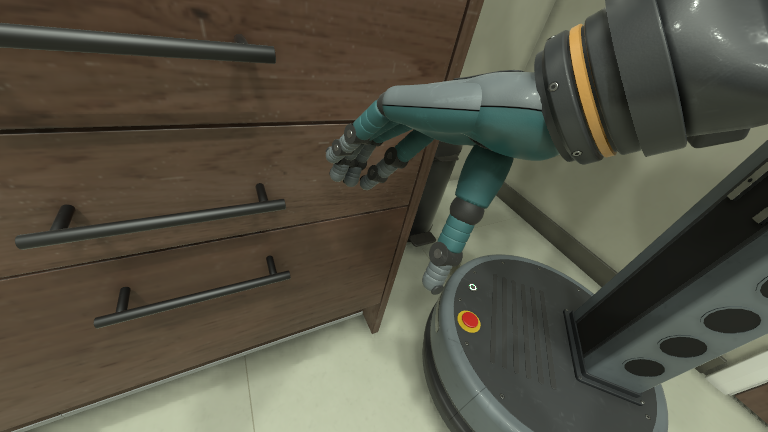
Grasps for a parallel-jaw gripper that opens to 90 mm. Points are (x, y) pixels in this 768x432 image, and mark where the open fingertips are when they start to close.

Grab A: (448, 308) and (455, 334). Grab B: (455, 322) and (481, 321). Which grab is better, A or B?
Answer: B

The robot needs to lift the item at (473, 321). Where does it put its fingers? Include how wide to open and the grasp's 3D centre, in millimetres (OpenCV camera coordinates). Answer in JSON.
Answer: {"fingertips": [[457, 312], [481, 331]], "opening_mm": 56, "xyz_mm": [172, 213, 572]}

